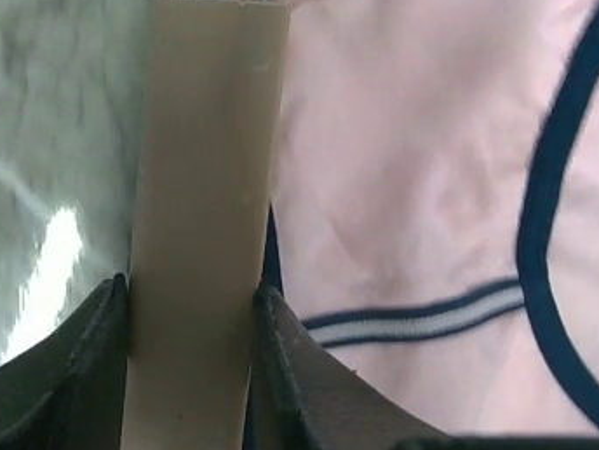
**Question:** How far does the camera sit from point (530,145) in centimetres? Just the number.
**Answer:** 17.1

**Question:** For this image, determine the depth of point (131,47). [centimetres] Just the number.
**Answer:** 15.4

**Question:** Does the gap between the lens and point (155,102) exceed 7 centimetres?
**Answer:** yes

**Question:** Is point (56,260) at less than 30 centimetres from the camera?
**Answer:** yes

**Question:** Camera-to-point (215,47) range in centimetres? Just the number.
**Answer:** 13.1

